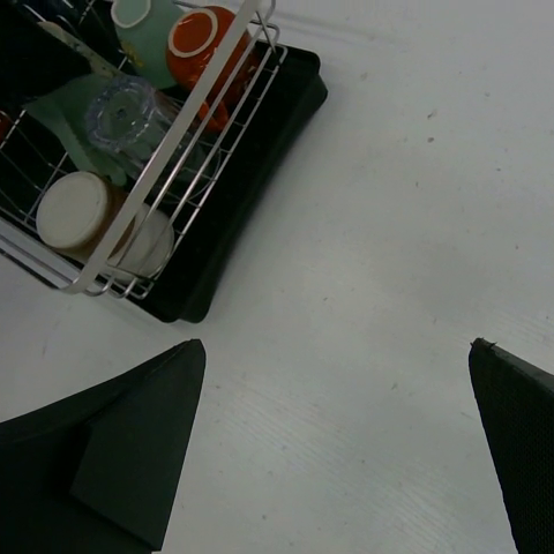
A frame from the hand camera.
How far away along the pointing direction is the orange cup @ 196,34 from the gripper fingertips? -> Around 33.2cm
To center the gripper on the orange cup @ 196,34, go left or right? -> Left
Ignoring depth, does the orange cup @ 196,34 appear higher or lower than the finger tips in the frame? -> Higher
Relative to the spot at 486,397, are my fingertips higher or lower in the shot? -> Higher
